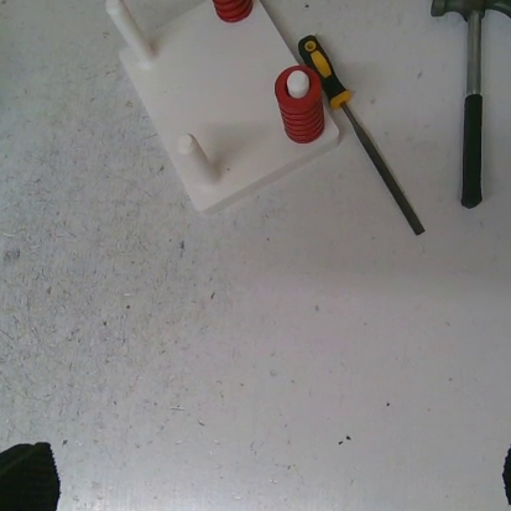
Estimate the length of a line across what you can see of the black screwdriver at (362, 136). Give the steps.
Physical span ~ 17.5 cm
Edge pixels: (303, 37), (420, 232)
Span in the image = sqrt((420 - 303)**2 + (232 - 37)**2) = 227 px
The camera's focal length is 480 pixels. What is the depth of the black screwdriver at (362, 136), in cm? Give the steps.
Distance from the camera = focal length * physical span / span in the image = 480 * 17.5 / 227 = 37.0 cm
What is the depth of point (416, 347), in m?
0.33
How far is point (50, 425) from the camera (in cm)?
36.2
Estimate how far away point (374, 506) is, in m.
0.32
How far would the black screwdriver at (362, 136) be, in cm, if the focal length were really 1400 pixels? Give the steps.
Distance from the camera = focal length * physical span / span in the image = 1400 * 17.5 / 227 = 107.9 cm
